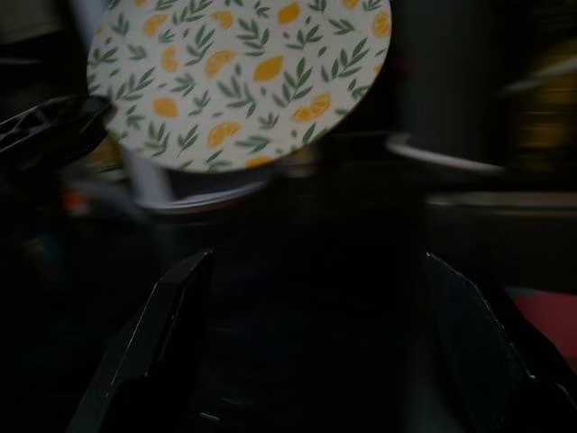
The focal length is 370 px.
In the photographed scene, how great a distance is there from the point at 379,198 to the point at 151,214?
13.04 inches

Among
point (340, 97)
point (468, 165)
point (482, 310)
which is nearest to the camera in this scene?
point (482, 310)

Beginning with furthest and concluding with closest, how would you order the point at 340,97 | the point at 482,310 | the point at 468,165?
1. the point at 468,165
2. the point at 340,97
3. the point at 482,310

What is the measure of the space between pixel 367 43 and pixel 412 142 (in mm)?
295

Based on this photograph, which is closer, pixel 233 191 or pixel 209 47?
pixel 209 47

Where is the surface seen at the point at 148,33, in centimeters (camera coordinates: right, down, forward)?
(-10.6, -13.2, 27.9)

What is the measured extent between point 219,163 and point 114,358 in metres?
0.190

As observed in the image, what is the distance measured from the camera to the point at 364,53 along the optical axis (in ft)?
0.851

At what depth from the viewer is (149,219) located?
54.1 cm

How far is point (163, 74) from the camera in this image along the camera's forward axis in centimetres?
26.7

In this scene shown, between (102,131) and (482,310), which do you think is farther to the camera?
(102,131)

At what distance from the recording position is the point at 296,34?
0.250m

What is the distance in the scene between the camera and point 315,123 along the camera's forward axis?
23.8cm

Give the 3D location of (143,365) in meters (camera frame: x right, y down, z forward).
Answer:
(-0.026, 0.029, 0.066)

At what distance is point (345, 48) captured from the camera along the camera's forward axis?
25.2 centimetres

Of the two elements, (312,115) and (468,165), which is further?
(468,165)

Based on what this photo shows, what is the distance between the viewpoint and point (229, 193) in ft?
1.776

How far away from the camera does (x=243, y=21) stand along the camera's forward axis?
0.258 m

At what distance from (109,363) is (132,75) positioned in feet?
0.852

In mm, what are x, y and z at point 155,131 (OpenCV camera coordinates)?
(-96, -56, 266)

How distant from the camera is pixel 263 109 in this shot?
0.802 ft

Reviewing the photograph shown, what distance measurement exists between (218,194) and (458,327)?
1.565 ft

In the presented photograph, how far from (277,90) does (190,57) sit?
0.235ft
